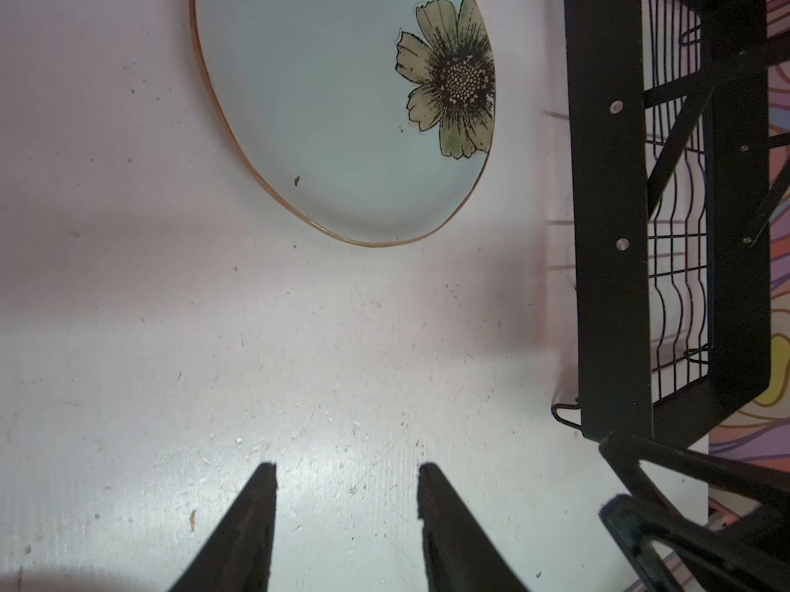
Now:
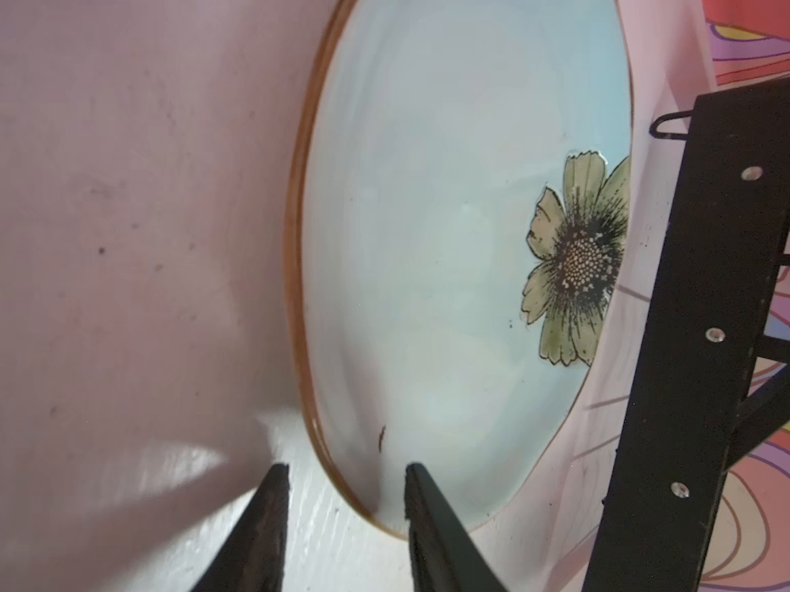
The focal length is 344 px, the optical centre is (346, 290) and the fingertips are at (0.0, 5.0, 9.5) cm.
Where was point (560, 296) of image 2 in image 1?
[450, 110]
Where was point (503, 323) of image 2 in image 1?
[394, 129]
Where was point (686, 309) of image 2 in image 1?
[593, 97]
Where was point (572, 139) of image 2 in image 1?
out of view
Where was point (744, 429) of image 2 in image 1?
[657, 175]
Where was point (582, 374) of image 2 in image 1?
[482, 159]
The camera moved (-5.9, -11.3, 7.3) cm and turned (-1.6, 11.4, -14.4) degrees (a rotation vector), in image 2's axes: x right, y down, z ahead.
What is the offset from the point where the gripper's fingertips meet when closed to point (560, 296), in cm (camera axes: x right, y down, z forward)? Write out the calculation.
In image 1: (450, 110)
Lens distortion: small, but non-square pixels can throw off triangulation
Depth by eye: about 17.1 cm
Right of the camera = (x - centre x) * depth / focal length = (560 - 346) * 17.1 / 344 = 10.6 cm
Down from the camera = (y - centre y) * depth / focal length = (296 - 290) * 17.1 / 344 = 0.3 cm
Offset = (right, down, depth) - fingertips = (10.6, 0.3, 17.1) - (0.0, 5.0, 9.5) = (10.6, -4.7, 7.6) cm
Between the fingers? no
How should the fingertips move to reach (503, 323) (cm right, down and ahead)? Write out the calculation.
In image 1: (394, 129)
Lens distortion: small, but non-square pixels can throw off triangulation
Depth by eye: about 14.5 cm
Right of the camera = (x - centre x) * depth / focal length = (503 - 346) * 14.5 / 344 = 6.6 cm
Down from the camera = (y - centre y) * depth / focal length = (323 - 290) * 14.5 / 344 = 1.4 cm
Offset = (right, down, depth) - fingertips = (6.6, 1.4, 14.5) - (0.0, 5.0, 9.5) = (6.6, -3.6, 5.0) cm
Between the fingers? no
